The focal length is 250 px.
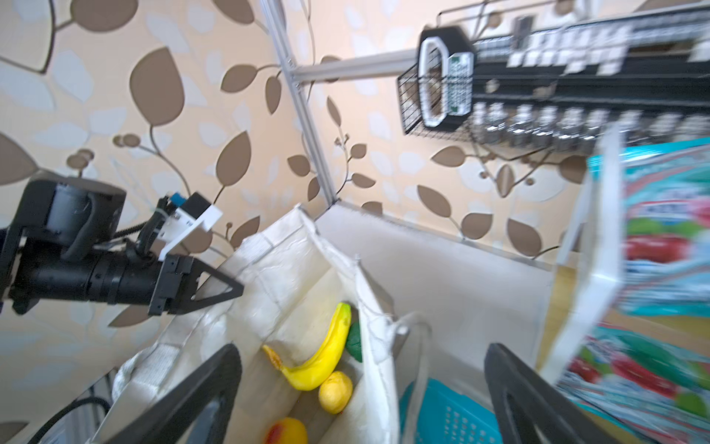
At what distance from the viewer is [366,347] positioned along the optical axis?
0.942 ft

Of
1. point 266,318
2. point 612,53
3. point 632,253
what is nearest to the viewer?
point 632,253

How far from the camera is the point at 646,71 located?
0.225 meters

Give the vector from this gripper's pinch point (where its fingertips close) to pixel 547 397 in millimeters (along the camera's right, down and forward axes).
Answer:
(47, -8, -32)

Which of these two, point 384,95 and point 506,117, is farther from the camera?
point 384,95

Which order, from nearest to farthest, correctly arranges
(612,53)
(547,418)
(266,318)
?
1. (547,418)
2. (612,53)
3. (266,318)

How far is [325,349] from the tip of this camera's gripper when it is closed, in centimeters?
38.9

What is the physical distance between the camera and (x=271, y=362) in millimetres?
409

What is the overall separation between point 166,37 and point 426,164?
637 mm

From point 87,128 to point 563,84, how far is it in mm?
769

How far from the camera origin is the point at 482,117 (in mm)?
342

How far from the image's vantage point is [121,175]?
52.3cm

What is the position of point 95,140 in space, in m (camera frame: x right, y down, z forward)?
(-0.523, -0.136, 0.484)

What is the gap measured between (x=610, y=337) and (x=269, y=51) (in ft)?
2.868

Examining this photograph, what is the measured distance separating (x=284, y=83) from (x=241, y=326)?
2.136ft

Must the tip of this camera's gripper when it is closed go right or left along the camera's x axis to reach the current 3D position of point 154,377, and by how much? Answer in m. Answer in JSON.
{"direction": "left", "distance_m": 0.225}

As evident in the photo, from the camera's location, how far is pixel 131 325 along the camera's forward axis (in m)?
0.595

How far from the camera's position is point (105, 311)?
1.817ft

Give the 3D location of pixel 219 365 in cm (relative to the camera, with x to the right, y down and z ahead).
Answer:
(-4.7, 4.6, 8.2)

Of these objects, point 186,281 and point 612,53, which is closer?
point 612,53

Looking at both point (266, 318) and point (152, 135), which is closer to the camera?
point (266, 318)

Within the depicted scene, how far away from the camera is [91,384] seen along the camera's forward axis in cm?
56.4

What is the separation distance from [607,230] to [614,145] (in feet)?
0.376

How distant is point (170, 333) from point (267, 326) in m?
0.139

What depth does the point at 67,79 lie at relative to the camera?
1.454ft

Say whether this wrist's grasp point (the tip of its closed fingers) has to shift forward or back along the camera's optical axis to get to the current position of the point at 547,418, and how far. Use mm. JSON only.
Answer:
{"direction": "back", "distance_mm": 35}

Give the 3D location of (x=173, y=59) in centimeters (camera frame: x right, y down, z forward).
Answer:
(-41.8, -32.1, 54.5)
